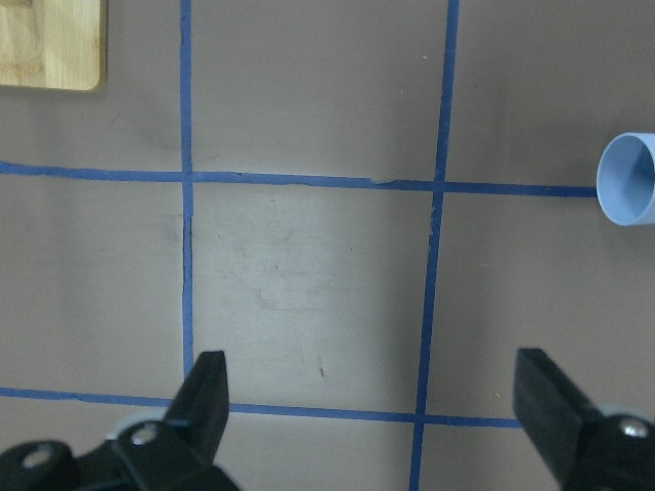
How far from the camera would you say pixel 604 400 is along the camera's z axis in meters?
0.476

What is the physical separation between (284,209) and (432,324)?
0.184m

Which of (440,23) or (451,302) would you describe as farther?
(451,302)

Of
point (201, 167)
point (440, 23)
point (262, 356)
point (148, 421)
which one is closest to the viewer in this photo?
point (148, 421)

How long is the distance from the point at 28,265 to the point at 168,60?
24.8 centimetres

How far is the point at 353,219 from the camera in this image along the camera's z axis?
457mm

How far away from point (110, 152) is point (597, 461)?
471mm

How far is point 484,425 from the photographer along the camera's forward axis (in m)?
0.486

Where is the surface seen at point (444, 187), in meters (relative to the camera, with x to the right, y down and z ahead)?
(0.102, -0.053, 0.448)

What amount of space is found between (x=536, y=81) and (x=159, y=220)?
37.5 centimetres

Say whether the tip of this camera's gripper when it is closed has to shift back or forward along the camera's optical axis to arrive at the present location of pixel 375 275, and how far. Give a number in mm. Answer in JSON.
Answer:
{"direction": "forward", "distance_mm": 306}

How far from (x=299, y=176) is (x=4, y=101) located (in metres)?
0.289

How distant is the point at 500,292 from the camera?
463mm

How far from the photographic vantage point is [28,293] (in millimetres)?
484

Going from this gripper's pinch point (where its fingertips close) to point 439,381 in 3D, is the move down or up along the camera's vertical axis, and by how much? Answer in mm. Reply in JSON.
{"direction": "down", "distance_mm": 99}

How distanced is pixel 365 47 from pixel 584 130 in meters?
0.213

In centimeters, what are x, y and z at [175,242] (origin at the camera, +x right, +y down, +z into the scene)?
(-15.7, -0.1, 46.9)

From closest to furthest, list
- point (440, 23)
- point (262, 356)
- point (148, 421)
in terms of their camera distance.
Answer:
1. point (148, 421)
2. point (440, 23)
3. point (262, 356)

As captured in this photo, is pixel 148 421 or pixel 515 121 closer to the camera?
pixel 148 421

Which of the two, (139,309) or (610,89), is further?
(139,309)

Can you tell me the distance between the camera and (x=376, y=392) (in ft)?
1.593

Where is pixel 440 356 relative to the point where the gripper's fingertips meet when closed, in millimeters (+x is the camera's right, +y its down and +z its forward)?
(93, 73, 317)

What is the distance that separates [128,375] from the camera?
49.5 cm

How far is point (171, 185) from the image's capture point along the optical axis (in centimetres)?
45.9

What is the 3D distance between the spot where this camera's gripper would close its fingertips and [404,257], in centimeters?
30.8

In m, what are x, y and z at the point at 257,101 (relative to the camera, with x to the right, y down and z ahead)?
(-0.072, -0.131, 0.443)

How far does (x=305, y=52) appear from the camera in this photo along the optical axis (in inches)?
17.07
